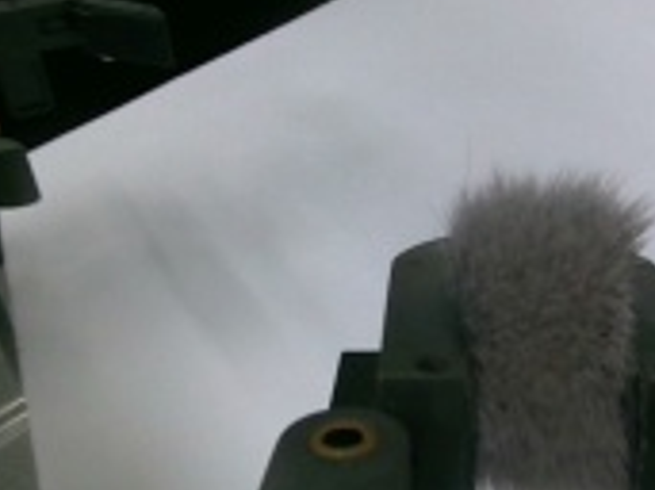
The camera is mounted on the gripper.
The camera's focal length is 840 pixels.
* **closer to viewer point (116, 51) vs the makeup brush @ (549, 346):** makeup brush @ (549, 346)
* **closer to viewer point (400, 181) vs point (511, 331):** point (511, 331)
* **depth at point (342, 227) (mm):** 388
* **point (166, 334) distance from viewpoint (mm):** 379
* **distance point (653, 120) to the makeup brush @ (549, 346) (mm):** 314
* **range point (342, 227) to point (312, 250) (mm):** 18
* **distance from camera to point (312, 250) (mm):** 384
